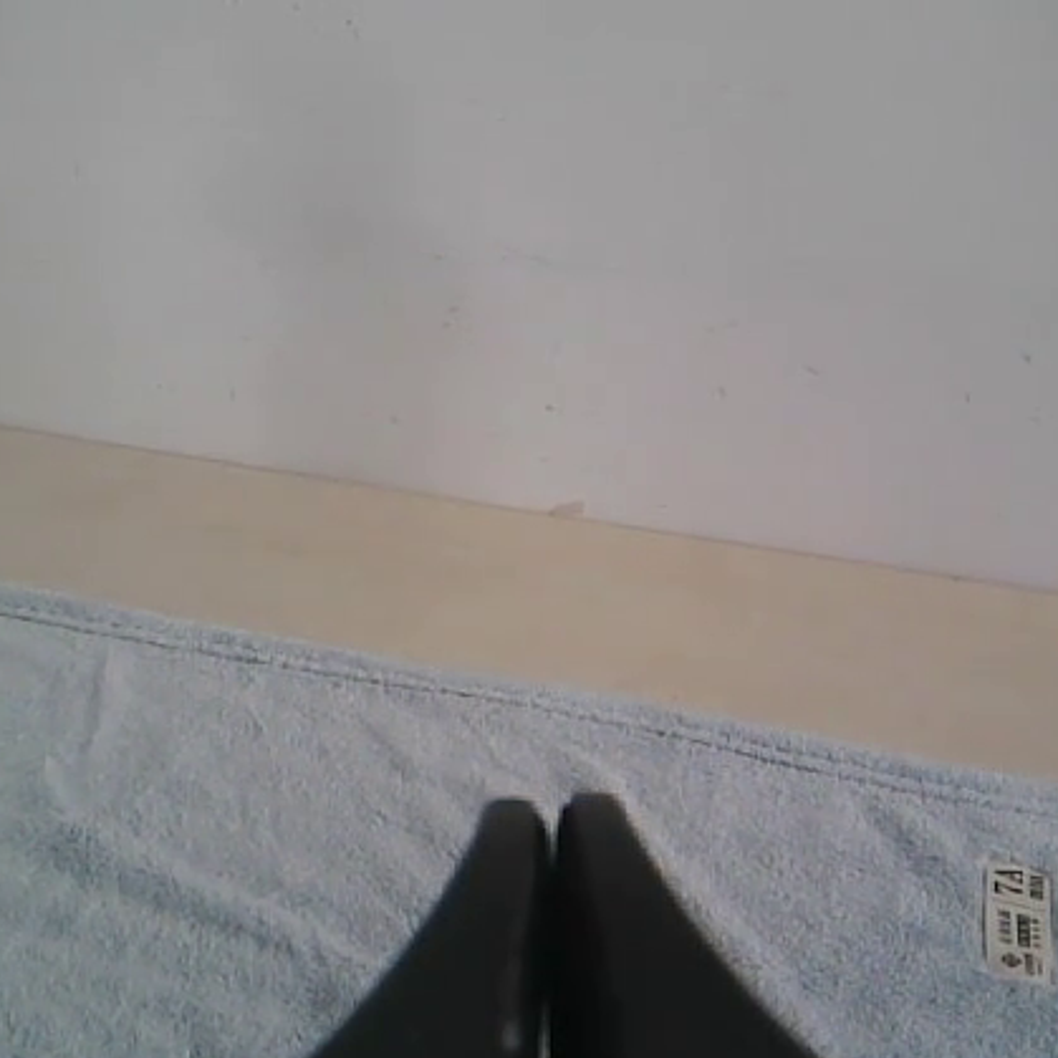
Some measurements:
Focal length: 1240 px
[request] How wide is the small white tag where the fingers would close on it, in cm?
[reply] Width-wise, the small white tag comes in at 2.3 centimetres.
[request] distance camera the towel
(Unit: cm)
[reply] The towel has a depth from the camera of 44.0 centimetres.
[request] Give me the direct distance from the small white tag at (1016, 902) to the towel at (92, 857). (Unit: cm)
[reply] The distance separating the small white tag at (1016, 902) and the towel at (92, 857) is roughly 32.2 centimetres.
